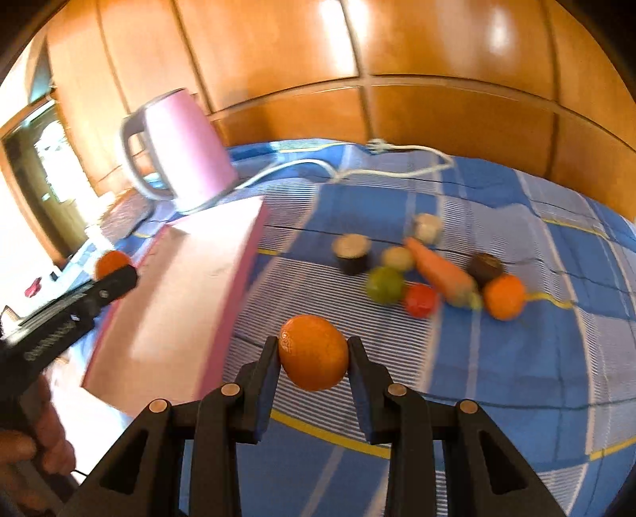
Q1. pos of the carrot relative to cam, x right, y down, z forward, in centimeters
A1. 11.4, 0.1, 18.2

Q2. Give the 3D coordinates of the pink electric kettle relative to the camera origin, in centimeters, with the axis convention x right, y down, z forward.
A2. -21.4, -20.7, 35.7

